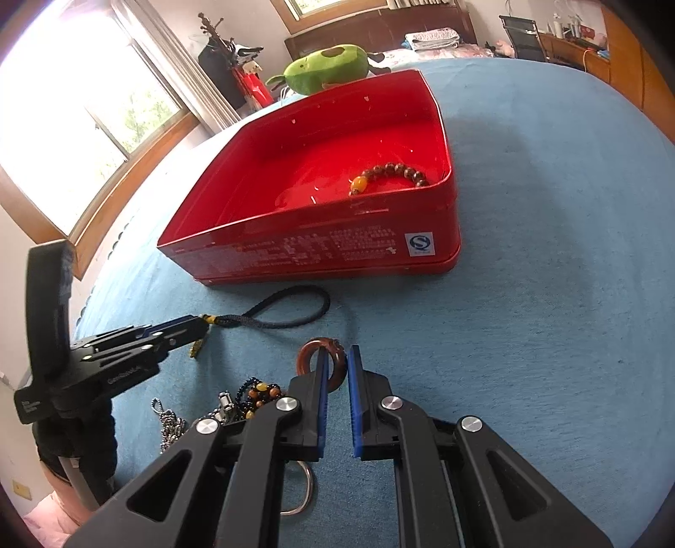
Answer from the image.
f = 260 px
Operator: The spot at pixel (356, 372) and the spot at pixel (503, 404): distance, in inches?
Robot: Around 3.3in.
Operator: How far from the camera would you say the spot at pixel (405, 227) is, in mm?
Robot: Somewhere near 127mm.
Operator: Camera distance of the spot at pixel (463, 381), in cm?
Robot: I'd say 11.9cm.
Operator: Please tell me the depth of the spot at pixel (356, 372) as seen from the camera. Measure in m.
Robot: 0.095m, roughly.
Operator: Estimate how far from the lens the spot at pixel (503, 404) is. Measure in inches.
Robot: Looks like 4.1in.
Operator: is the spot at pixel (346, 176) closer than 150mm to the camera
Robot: no
